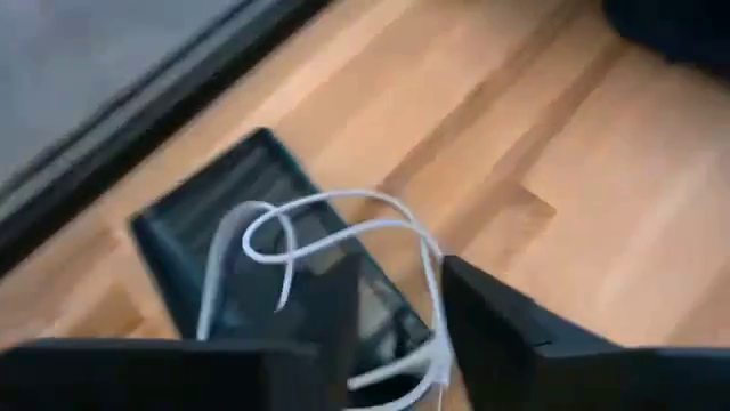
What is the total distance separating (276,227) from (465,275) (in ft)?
0.55

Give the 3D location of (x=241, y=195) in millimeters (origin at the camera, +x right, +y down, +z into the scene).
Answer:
(-85, -9, 248)

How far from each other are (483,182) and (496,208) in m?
0.02

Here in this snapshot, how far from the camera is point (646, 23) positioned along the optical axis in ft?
0.82

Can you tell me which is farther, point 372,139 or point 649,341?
point 372,139

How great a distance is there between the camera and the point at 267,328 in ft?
0.21

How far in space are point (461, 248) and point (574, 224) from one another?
6.6 cm

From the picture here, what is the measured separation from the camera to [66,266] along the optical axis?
0.26 metres

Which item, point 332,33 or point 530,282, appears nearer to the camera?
point 530,282

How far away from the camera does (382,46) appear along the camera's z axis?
28.8 centimetres

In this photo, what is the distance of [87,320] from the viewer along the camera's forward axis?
23.9 centimetres

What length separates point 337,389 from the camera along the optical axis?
0.226ft

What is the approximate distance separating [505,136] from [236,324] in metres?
0.20

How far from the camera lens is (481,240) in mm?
216

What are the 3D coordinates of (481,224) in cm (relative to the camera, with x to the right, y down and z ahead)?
(6.8, 0.9, 22.0)

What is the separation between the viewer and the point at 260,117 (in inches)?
11.05

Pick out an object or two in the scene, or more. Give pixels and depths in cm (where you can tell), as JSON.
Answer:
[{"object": "white cable", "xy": [372, 225]}, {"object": "dark phone", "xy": [229, 244], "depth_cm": 23.4}]
